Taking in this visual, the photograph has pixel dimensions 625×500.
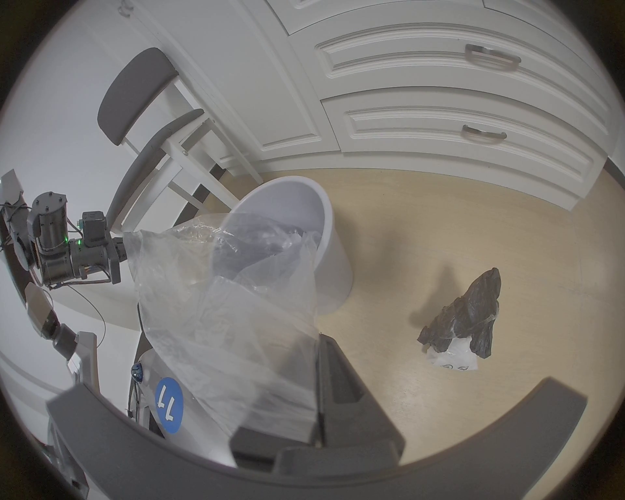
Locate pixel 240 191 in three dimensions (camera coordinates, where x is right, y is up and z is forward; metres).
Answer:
(-0.386, 0.316, 0.840)

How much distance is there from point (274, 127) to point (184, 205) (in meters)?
0.86

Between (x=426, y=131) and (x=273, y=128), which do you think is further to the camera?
(x=273, y=128)

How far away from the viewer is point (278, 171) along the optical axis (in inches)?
29.85

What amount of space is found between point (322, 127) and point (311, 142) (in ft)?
0.26

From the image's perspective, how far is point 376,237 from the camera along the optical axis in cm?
41.6

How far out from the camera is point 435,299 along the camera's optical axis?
0.30m

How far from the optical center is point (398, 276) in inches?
13.88

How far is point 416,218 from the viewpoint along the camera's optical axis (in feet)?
1.28

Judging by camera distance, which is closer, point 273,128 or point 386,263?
point 386,263

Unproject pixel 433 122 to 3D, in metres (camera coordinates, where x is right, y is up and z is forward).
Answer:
(0.280, 0.297, 0.280)

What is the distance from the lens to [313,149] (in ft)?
1.77

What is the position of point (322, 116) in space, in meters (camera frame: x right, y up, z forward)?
(0.028, 0.382, 0.402)

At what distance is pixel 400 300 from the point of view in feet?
1.08

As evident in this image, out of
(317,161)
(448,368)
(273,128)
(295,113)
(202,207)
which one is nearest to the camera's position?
(448,368)

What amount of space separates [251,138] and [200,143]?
40.9 cm

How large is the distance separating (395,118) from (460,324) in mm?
447

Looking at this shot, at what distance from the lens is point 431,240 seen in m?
0.35

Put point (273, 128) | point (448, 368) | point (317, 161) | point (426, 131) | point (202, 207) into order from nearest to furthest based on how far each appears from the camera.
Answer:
point (448, 368), point (426, 131), point (273, 128), point (317, 161), point (202, 207)

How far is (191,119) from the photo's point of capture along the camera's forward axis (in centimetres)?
33.2

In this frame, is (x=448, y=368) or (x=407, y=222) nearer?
(x=448, y=368)

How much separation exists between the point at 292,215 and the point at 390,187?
1.048ft

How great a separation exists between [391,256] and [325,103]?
1.419ft
